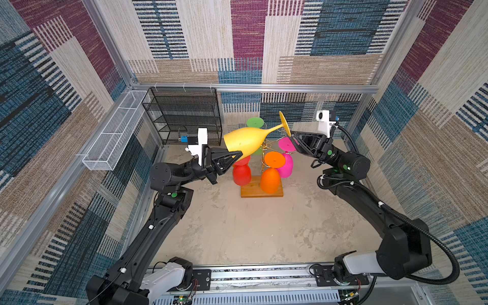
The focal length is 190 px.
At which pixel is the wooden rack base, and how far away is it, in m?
(253, 189), 0.993 m
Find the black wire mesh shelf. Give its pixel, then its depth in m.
(169, 111), 1.099 m
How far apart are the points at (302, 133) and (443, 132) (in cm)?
51.7
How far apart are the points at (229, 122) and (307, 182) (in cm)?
56.5
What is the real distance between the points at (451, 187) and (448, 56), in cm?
42.2
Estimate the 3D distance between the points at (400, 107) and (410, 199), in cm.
38.5
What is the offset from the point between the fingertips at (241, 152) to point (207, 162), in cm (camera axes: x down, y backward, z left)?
2.6, 3.2, 8.4
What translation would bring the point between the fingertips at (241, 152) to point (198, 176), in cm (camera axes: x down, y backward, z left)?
6.5, -0.2, 11.5
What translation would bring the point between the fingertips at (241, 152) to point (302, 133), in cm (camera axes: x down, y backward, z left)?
-5.2, -1.7, -17.0
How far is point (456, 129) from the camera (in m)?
0.603
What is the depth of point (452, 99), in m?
0.615
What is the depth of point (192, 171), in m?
0.508
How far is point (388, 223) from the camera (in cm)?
44.8
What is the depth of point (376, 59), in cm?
90.0
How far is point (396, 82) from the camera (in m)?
0.848
